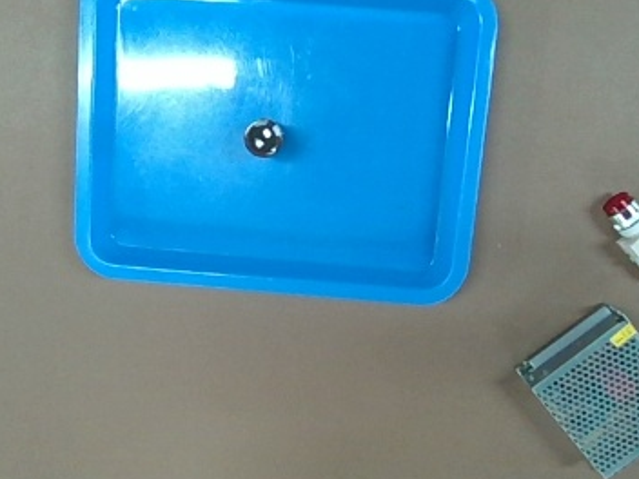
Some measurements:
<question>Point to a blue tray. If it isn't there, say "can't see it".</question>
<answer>(287, 276)</answer>
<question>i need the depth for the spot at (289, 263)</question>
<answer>Depth: 614 mm.</answer>
